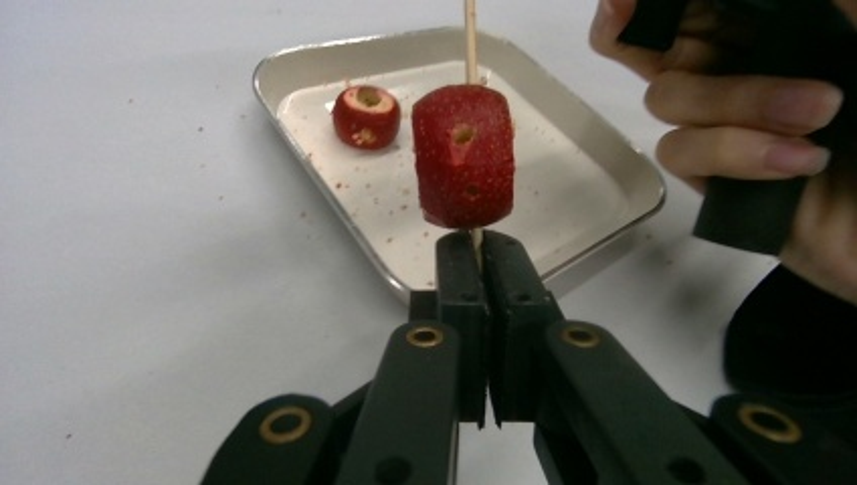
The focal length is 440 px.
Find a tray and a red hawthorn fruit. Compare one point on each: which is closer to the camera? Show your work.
Tray: at (587, 180), depth ≈ 21.5 cm
Red hawthorn fruit: at (459, 116), depth ≈ 8.2 cm
Comparison: 8.2 < 21.5
Closer to the camera: red hawthorn fruit
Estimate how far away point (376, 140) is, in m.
0.185
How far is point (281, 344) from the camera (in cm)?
13.4
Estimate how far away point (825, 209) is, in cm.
13.2
